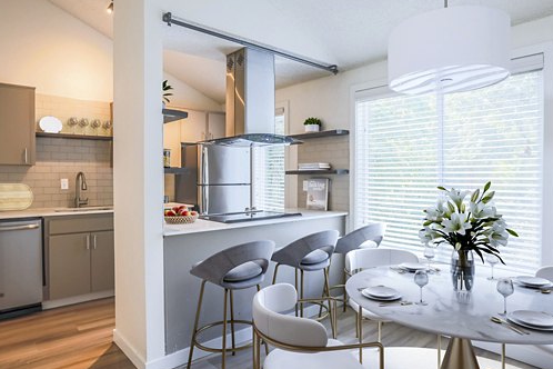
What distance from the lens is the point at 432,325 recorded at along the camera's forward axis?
151 cm

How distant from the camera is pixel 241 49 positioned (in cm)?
335

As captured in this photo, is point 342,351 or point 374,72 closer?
point 342,351

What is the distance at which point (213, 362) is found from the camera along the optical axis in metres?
2.77

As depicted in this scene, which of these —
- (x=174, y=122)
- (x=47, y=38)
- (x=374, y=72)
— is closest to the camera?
(x=374, y=72)

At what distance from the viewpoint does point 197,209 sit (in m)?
5.01

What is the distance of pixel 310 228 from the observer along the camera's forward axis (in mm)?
3685

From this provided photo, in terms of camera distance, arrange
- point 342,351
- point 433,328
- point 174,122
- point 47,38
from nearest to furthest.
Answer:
point 433,328, point 342,351, point 47,38, point 174,122

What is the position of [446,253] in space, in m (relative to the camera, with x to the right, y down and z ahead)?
(1.49, 0.60, 3.19)

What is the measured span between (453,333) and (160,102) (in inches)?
88.1

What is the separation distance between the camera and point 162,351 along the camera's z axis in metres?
2.66

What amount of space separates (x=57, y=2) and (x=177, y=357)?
4296mm

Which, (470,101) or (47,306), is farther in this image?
(47,306)

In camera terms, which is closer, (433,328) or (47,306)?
(433,328)

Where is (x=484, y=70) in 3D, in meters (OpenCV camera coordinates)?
(1.01, -0.55, 1.75)

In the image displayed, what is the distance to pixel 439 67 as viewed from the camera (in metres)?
1.61

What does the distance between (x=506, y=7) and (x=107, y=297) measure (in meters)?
4.78

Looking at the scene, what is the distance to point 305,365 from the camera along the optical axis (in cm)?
173

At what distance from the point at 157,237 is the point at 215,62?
3089mm

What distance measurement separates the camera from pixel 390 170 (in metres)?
3.64

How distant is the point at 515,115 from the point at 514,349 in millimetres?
1754

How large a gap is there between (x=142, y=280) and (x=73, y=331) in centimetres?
131

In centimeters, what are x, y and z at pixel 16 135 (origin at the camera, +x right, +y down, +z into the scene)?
(-280, -53, 407)
